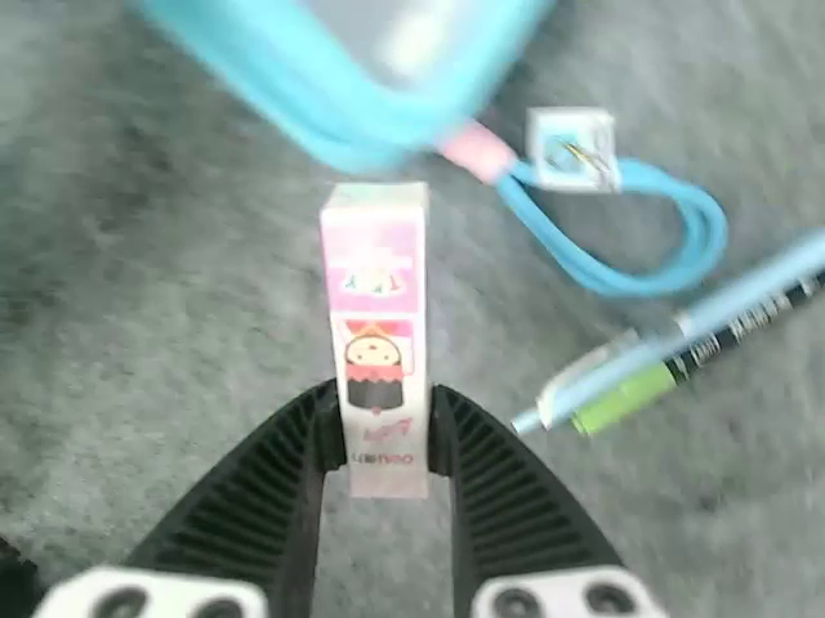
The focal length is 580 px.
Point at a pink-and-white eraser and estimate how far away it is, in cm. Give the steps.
Location: (375, 296)
Endpoints: (332, 340), (425, 339)
Apparent size = √((425 − 332)² + (340 − 339)²) = 93 px
True size ≈ 1.8 cm
Depth = focal length × true size ÷ apparent size = 580 × 1.8 ÷ 93 = 11.2 cm
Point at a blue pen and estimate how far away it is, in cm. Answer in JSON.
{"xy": [734, 316], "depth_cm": 22.3}
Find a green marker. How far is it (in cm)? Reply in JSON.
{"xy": [632, 394], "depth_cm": 22.7}
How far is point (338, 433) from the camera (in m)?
0.122
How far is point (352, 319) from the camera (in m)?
0.112
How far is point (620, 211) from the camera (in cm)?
21.6
